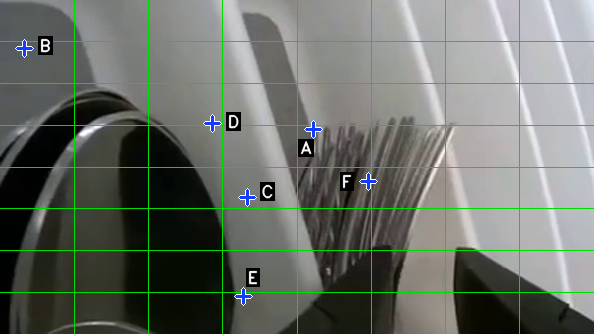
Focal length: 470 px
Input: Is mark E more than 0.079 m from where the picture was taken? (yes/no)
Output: Yes.
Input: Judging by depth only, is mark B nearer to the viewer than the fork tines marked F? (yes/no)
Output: Yes.
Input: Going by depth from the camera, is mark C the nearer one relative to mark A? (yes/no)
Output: Yes.
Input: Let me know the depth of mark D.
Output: About 0.112 m.
